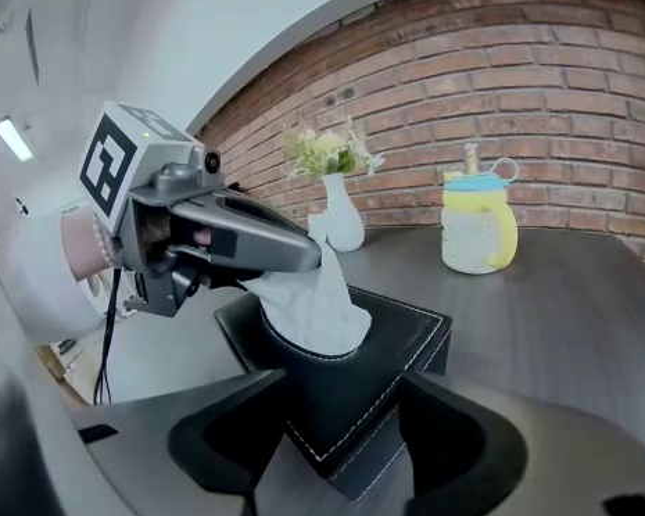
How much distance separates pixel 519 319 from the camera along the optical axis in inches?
7.58

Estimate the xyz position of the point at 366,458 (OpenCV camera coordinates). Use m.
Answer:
(0.021, 0.110, 0.084)

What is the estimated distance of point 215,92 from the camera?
69.1 centimetres

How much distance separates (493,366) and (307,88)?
867 mm

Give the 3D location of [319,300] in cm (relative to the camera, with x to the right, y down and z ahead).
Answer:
(-0.2, 2.9, 14.0)

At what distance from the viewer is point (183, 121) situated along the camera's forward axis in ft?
2.988

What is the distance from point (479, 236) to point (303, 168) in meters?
0.449

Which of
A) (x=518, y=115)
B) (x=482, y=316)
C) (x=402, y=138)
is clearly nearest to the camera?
(x=482, y=316)

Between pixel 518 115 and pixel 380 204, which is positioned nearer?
pixel 518 115

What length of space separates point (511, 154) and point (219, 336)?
763 millimetres

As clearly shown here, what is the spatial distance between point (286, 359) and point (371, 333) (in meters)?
0.061

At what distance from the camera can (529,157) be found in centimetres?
34.2

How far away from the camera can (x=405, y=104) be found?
0.477 m

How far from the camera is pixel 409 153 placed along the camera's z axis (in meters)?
0.531

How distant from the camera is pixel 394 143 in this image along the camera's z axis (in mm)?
545

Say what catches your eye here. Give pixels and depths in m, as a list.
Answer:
- tissue box [389,322]: 0.140 m

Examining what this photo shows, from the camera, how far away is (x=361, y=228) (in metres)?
0.544
